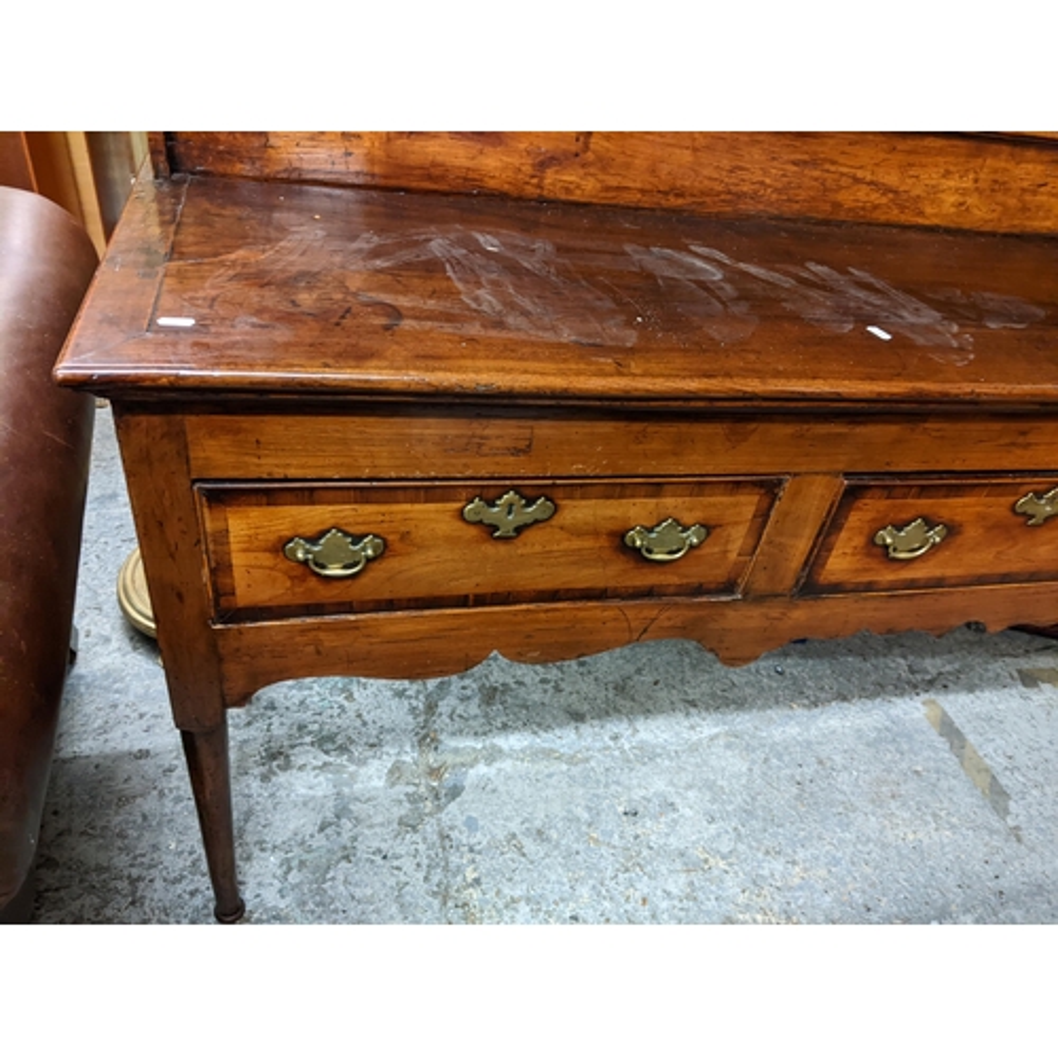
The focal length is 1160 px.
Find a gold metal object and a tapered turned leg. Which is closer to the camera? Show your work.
Gold metal object: pixel (335, 553), depth ≈ 109.3 cm
Tapered turned leg: pixel (214, 813), depth ≈ 128.6 cm
Depths: 109.3 < 128.6
Closer to the camera: gold metal object
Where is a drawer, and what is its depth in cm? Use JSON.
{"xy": [472, 542], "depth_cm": 113.3}
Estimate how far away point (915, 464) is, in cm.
118.2
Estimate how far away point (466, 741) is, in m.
1.66
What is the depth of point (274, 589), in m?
1.11
